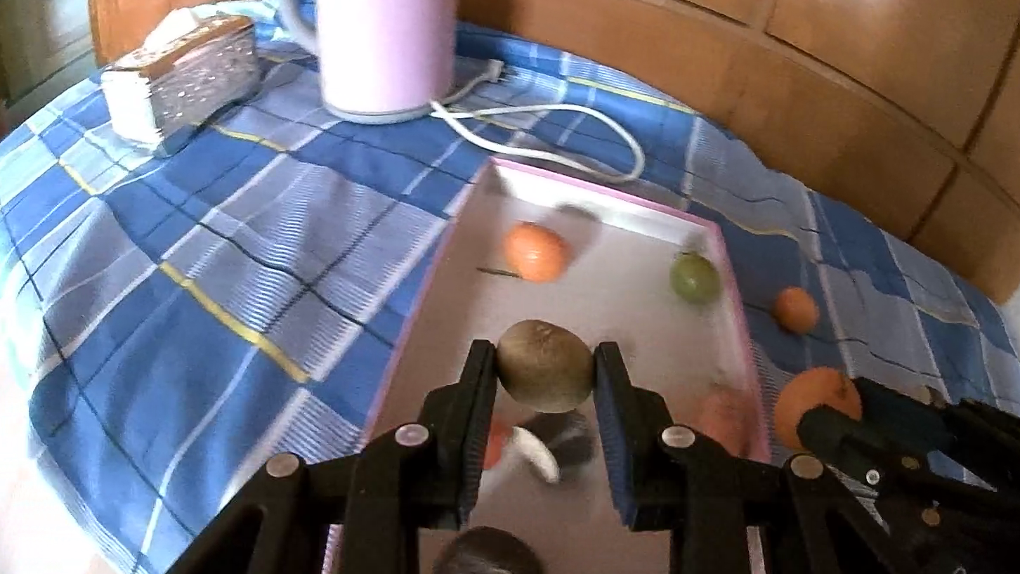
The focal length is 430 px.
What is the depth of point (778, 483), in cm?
6.5
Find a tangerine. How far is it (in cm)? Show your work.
Position in the image: (536, 251)
Endpoints: (503, 236), (565, 270)
Size in pixels = sqrt((565 - 503)^2 + (270 - 236)^2) = 71 px
Actual size: about 4.3 cm
Depth = focal length * actual size / size in pixels = 430 * 4.3 / 71 = 26.0 cm
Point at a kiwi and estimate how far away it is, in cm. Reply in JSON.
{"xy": [544, 365], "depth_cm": 11.0}
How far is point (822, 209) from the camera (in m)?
0.47
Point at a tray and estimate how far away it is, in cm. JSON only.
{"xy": [736, 312], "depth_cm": 25.8}
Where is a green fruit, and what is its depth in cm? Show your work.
Position in the image: (695, 279)
Endpoints: (683, 300), (708, 259)
Size in pixels = sqrt((708 - 683)^2 + (300 - 259)^2) = 48 px
Actual size: about 3.3 cm
Depth = focal length * actual size / size in pixels = 430 * 3.3 / 48 = 29.6 cm
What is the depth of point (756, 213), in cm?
40.7
